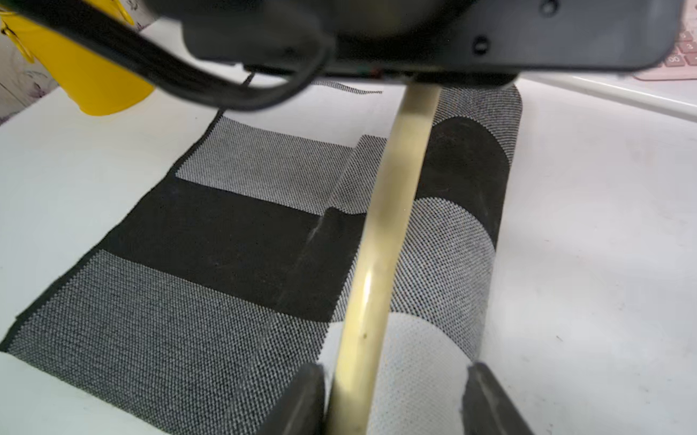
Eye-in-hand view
<question>What's the depth to point <256, 199> (mm)? Leave out the unit.</question>
<answer>315</answer>
<question>Measure the straight-line distance from point <313, 396> to point <256, 199>. I need it in mm. Leave out the unit.</question>
<answer>241</answer>
<question>For this image, is point <690, 127> less than 100 mm away from the camera?</question>
<answer>no</answer>
